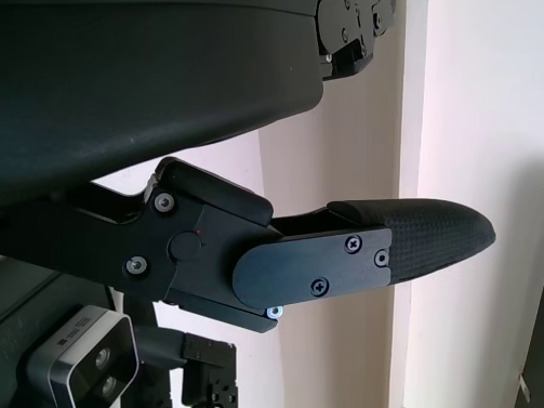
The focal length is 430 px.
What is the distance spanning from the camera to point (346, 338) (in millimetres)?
833

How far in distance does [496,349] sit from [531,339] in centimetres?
7.6

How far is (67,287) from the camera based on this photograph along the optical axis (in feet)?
0.60

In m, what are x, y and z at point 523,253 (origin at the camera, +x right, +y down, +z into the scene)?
(0.494, 0.098, 0.816)

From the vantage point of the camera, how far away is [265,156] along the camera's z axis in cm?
67.6

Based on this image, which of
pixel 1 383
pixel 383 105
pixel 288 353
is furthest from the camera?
pixel 288 353

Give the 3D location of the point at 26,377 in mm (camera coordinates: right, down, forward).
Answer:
(-93, 65, 163)

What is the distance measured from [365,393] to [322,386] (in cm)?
9.1

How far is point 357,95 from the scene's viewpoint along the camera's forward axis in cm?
61.7

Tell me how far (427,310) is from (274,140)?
513 mm

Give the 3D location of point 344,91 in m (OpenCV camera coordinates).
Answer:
(0.107, -0.166, 0.618)

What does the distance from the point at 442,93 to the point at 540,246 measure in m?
0.38

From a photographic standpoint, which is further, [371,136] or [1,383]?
[371,136]

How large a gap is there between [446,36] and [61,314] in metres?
0.66

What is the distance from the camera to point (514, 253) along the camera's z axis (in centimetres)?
81.7

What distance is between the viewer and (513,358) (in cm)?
95.1

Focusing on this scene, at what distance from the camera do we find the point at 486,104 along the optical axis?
0.68m

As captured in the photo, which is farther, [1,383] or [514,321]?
[514,321]

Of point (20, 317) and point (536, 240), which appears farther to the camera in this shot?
point (536, 240)

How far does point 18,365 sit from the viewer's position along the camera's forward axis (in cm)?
16.0

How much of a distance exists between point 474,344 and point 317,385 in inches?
14.29

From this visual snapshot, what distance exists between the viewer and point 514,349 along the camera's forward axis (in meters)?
0.94

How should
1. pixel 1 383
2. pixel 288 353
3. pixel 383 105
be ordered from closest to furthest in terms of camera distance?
pixel 1 383, pixel 383 105, pixel 288 353
